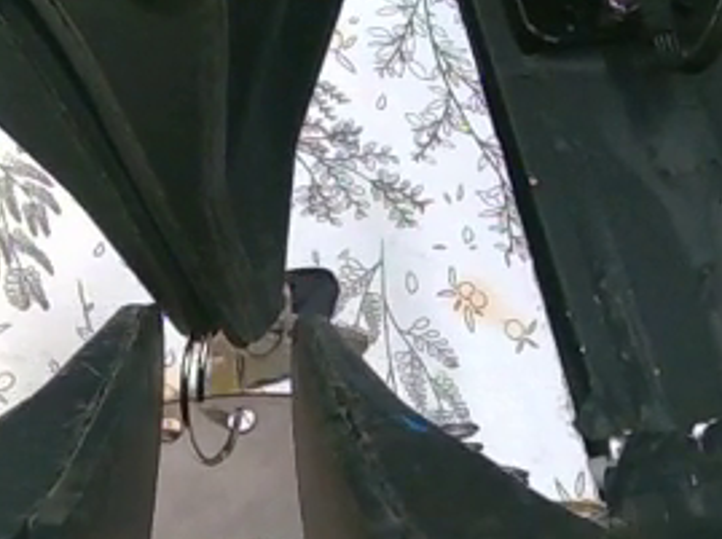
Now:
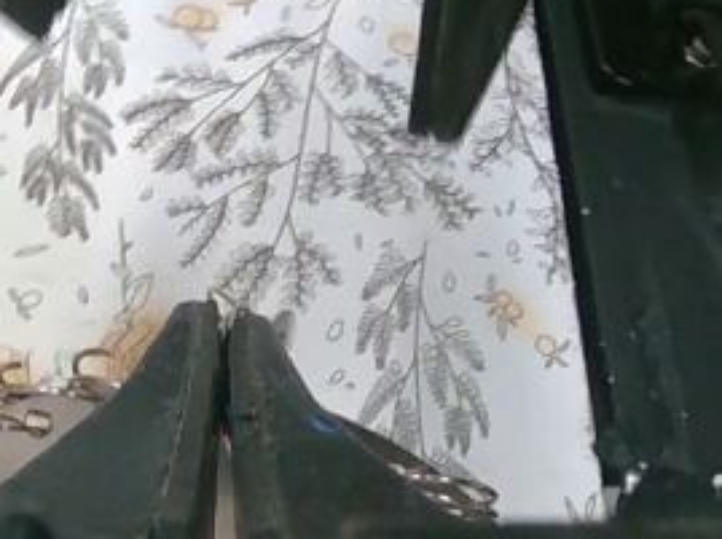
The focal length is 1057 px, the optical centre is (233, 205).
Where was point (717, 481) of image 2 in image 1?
[697, 432]
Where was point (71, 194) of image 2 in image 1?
[23, 263]
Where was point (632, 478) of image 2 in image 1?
[616, 447]
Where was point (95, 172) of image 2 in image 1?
[43, 236]
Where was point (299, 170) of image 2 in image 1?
hidden
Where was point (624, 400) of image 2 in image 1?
[597, 369]
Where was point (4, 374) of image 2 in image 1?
out of view
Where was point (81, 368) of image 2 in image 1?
hidden
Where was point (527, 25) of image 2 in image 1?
out of view
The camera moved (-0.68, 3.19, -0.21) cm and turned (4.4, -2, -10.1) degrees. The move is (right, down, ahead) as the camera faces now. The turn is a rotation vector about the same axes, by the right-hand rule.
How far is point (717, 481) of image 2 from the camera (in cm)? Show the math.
Match in image 1: (697, 432)
Lens distortion: small
With the camera's turn undone = (697, 432) rotated by (-4.4, 2, 10.1) degrees = (696, 607)
Shift in y = 607 - 481 = 126 px
Pixels from centre = 607 - 205 = 402 px
Depth = (focal length * move down - pixels from centre * move ahead) / shift = (1057 * 3.19 - 402 * (-0.21)) / 126 = (3371.83 - (-84.42)) / 126 = 3456.25 / 126 = 27.4 cm
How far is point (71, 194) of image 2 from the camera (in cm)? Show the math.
Match in image 1: (23, 263)
Lens distortion: small
With the camera's turn undone = (23, 263) rotated by (-4.4, 2, 10.1) degrees = (46, 309)
Shift in y = 309 - 194 = 115 px
Pixels from centre = 309 - 205 = 104 px
Depth = (focal length * move down - pixels from centre * move ahead) / shift = (1057 * 3.19 - 104 * (-0.21)) / 115 = (3371.83 - (-21.84)) / 115 = 3393.67 / 115 = 29.5 cm
